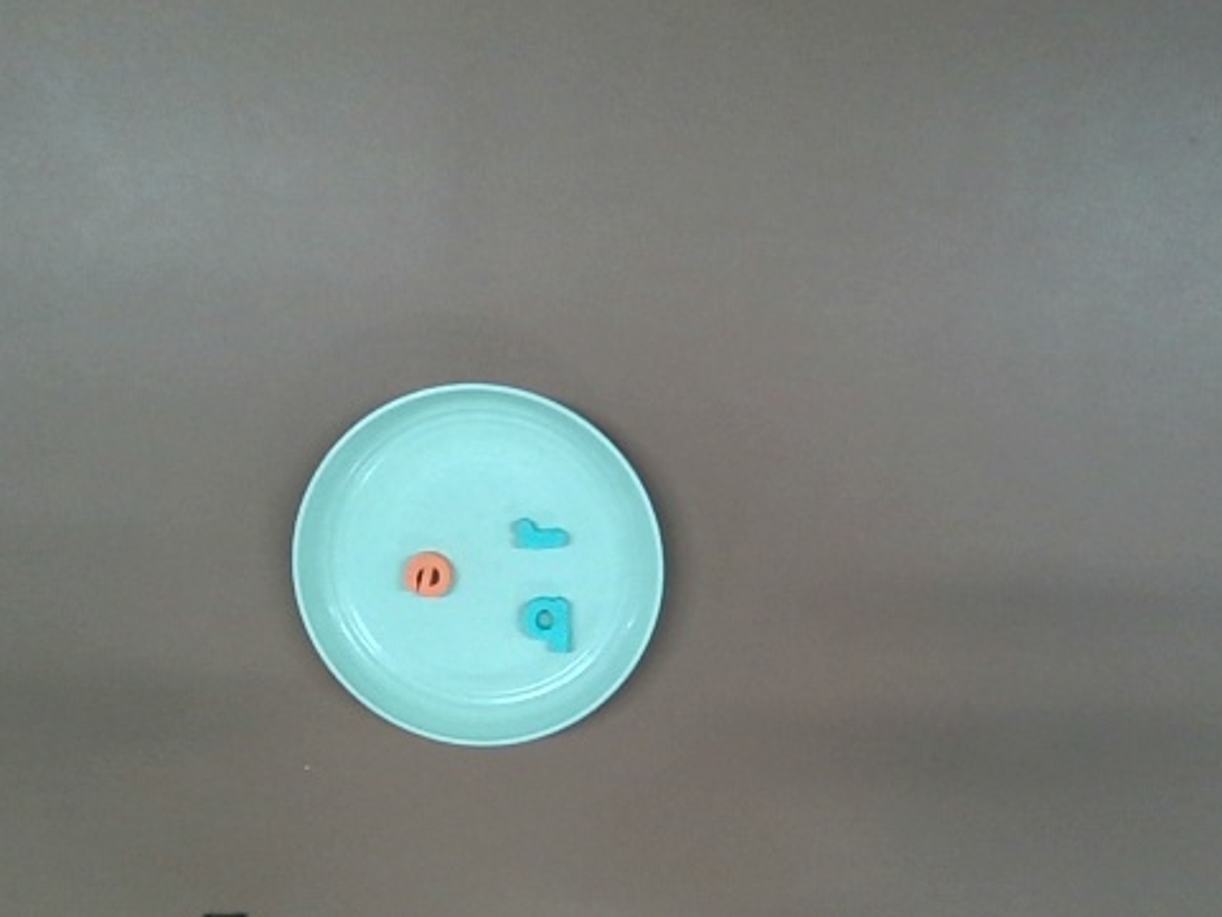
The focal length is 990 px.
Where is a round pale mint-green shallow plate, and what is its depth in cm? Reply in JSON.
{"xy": [443, 468], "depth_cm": 53.4}
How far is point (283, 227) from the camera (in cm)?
51.0
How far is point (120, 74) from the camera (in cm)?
49.3
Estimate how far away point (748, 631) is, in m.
0.559
